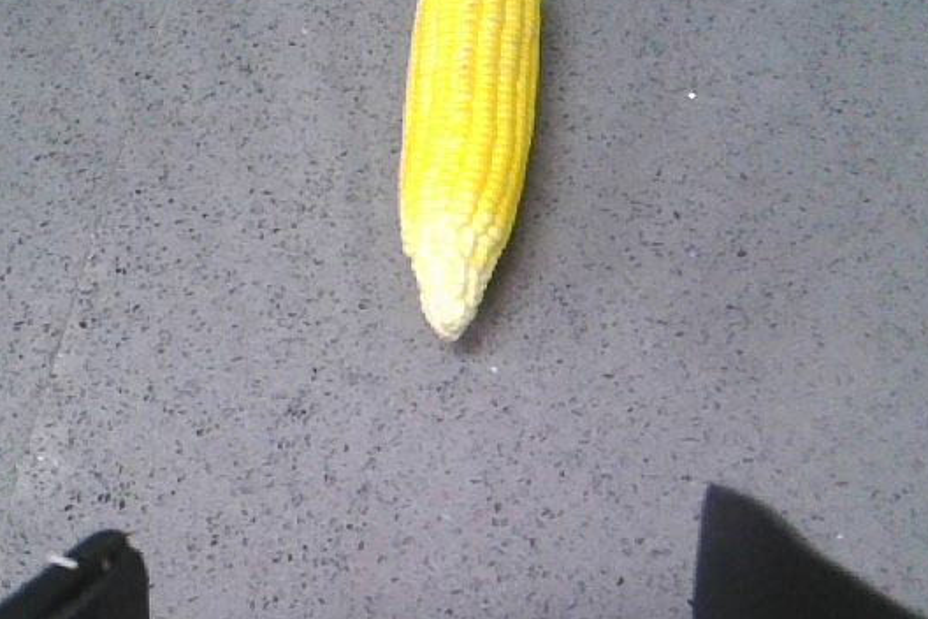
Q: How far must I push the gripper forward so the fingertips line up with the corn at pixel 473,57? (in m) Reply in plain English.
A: The approach-axis offset between the TCP and the corn at pixel 473,57 is 0.224 meters.
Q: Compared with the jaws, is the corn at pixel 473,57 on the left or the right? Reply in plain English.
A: To center on the corn at pixel 473,57, the arm must translate right.
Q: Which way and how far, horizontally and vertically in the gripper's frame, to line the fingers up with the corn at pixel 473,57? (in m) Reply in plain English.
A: To center the corn at pixel 473,57 on the tool axis, the gripper moves 0.017 meters right and 0.060 meters up.
